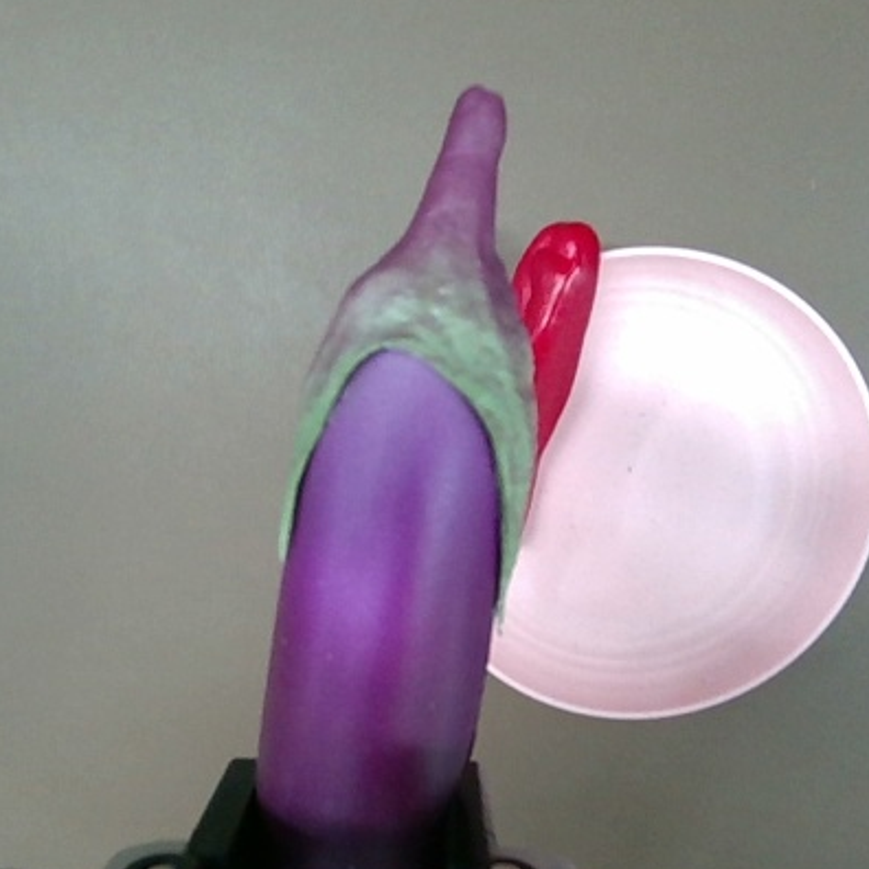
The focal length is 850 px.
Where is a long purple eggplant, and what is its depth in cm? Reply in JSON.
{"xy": [415, 444], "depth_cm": 11.0}
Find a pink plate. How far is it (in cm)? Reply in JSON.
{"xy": [709, 499], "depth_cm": 36.9}
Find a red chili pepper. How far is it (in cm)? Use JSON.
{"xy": [558, 271], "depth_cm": 31.0}
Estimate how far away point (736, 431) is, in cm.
36.3
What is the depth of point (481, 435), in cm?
11.3
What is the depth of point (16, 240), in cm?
36.9
